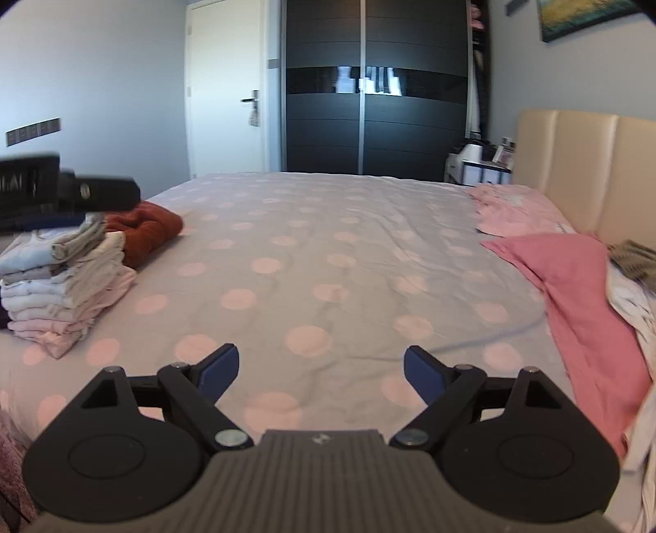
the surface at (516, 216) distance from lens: 0.971 m
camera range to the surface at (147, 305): 0.552 m
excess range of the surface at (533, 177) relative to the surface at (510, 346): 0.801 m
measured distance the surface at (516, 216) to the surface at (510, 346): 0.731 m
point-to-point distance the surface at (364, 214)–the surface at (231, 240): 0.480 m
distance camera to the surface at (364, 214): 1.073 m
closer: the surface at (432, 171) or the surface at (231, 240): the surface at (231, 240)
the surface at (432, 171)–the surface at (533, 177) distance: 1.255 m
